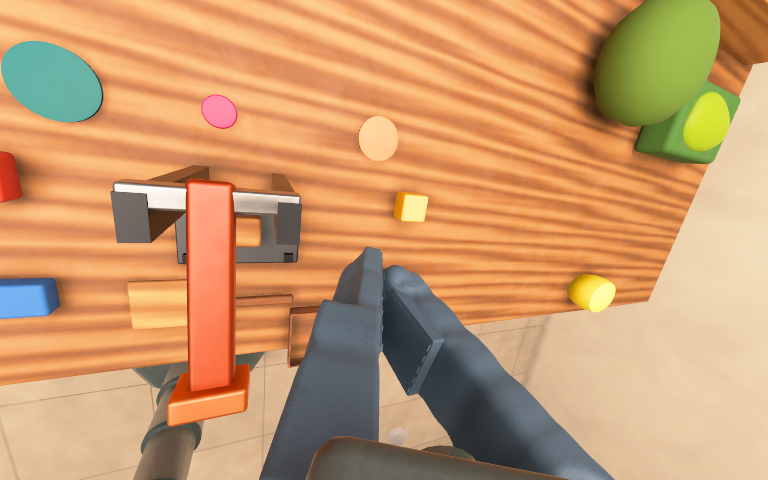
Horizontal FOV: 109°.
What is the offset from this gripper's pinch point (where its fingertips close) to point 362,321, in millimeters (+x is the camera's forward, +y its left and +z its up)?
(-64, 2, -5)

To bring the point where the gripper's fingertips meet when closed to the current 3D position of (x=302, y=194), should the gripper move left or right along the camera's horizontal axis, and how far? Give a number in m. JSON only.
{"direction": "left", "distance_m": 0.144}

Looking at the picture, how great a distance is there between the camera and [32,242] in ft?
1.284

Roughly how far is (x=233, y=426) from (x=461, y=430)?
197.7 cm

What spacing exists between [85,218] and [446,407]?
1.828 ft

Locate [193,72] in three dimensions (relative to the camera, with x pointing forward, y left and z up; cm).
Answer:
(40.0, 27.3, 24.0)

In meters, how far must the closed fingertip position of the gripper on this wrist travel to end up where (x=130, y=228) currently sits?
0.194

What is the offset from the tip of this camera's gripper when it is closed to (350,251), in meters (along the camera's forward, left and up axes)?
(0.429, 0.065, -0.004)

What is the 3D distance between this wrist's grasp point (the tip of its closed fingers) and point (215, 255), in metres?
0.153

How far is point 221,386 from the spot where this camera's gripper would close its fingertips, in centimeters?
19.6

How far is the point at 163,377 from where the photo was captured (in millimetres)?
1143

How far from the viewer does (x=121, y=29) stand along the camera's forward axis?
1.183ft

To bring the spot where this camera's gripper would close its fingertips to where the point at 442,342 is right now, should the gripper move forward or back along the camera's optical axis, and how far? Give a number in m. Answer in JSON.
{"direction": "back", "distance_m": 0.053}

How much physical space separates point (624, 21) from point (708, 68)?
198 millimetres

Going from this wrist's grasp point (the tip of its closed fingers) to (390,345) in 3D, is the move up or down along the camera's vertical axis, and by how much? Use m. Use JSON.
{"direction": "down", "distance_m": 0.024}

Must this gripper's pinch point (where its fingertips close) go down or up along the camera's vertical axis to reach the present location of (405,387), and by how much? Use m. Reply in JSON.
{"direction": "down", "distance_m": 0.035}

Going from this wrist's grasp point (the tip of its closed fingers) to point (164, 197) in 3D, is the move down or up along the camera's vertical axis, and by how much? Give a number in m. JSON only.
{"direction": "up", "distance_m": 0.052}

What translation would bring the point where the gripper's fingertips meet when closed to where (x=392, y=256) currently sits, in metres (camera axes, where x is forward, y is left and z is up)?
(0.471, -0.023, -0.017)

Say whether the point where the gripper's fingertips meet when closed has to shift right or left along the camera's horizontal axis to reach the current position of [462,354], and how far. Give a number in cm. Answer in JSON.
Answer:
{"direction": "right", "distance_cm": 3.0}

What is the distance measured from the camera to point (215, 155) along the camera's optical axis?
440 millimetres
